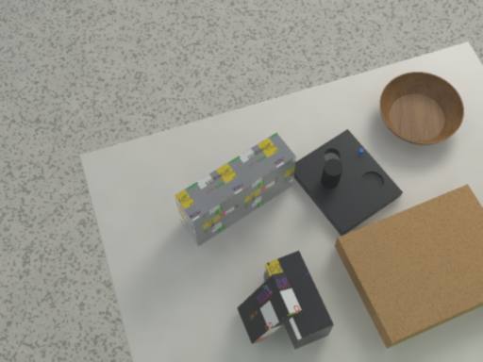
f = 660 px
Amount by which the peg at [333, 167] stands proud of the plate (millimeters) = 49
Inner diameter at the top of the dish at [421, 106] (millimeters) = 134
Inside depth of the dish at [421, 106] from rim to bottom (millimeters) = 34
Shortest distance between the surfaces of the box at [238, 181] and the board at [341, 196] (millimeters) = 12
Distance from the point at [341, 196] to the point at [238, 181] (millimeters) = 186
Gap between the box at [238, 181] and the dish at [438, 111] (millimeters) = 179
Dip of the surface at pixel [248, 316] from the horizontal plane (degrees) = 62
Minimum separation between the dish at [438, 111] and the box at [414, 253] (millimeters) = 82
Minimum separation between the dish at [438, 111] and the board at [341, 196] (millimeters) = 50
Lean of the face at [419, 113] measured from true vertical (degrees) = 90
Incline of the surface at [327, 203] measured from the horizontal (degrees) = 1
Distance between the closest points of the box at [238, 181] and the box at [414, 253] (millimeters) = 120
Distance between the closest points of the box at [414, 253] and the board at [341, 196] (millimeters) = 10
